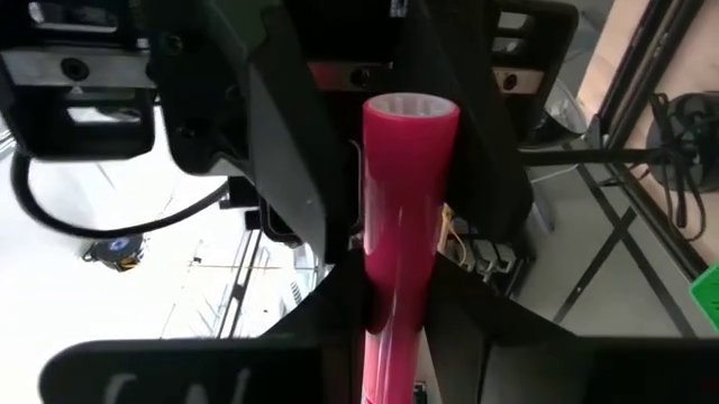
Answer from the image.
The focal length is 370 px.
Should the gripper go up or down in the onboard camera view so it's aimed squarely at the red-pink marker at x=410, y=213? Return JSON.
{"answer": "up"}

